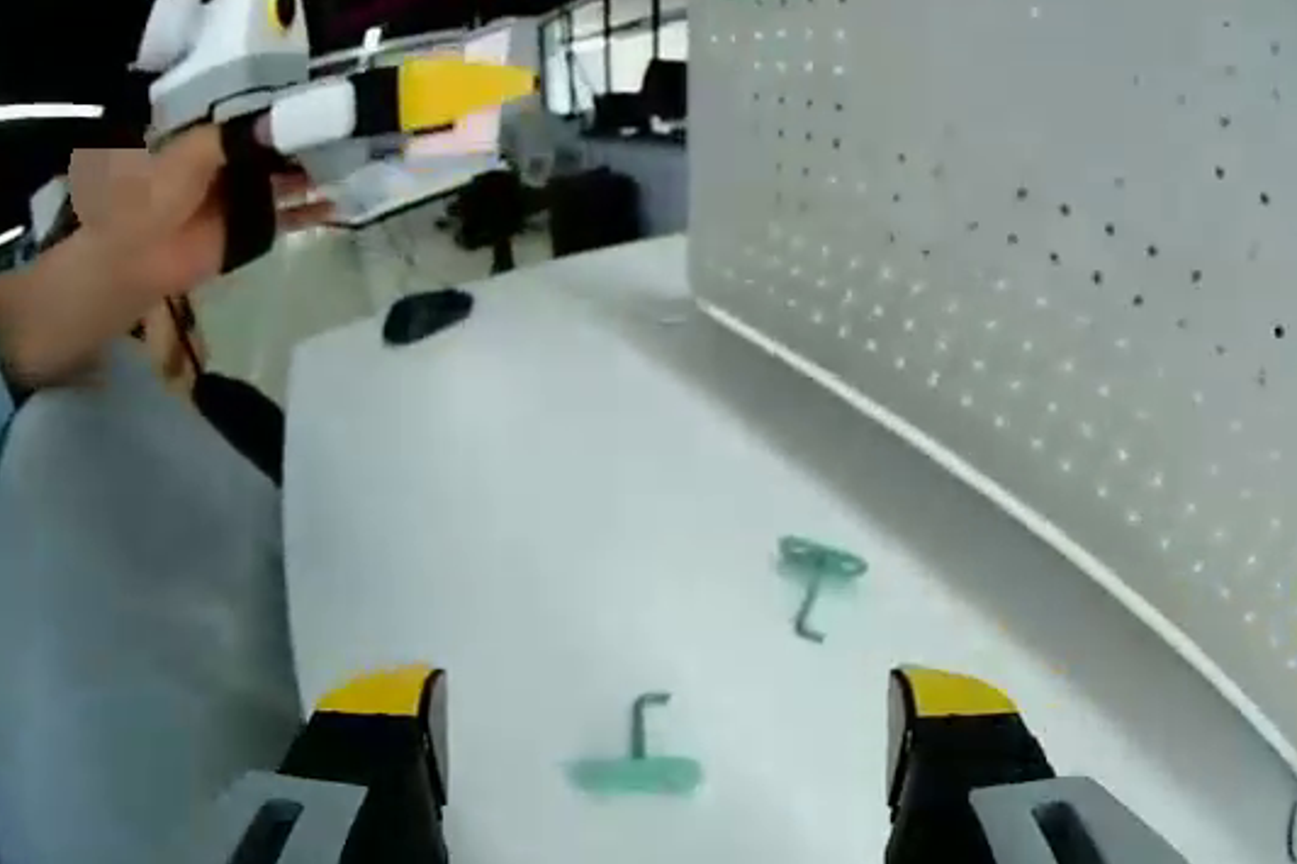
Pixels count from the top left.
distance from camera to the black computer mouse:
45 centimeters.
